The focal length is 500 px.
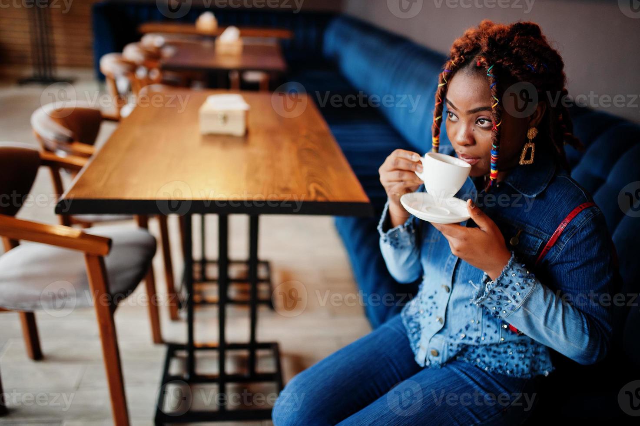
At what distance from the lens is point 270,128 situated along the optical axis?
1904 mm

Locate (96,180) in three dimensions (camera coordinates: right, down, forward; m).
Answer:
(-0.58, -0.08, 1.28)

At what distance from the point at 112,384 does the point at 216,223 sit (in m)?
1.63

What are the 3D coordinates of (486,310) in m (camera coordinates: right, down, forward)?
(0.34, 0.20, 1.02)

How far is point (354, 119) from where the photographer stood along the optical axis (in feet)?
11.2

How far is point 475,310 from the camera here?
3.39ft

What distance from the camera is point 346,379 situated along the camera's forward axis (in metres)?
1.09

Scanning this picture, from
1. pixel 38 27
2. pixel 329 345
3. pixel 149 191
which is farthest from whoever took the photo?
pixel 38 27

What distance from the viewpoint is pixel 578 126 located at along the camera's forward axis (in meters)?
1.48

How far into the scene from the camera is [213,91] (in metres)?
2.48

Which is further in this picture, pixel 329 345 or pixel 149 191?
pixel 329 345

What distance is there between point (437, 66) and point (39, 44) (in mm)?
6212

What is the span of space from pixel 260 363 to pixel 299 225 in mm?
1238

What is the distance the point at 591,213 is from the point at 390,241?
429 mm

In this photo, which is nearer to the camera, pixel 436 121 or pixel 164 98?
pixel 436 121

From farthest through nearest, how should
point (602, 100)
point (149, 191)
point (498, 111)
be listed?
1. point (602, 100)
2. point (149, 191)
3. point (498, 111)

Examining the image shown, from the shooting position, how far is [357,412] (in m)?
1.02

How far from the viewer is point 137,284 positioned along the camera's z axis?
149 cm

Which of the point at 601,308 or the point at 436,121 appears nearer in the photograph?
the point at 601,308

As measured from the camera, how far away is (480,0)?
271 cm

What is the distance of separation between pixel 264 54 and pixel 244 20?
2800mm

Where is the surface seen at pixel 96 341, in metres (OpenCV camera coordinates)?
(-0.87, 0.50, 1.93)

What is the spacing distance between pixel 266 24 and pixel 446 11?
348cm
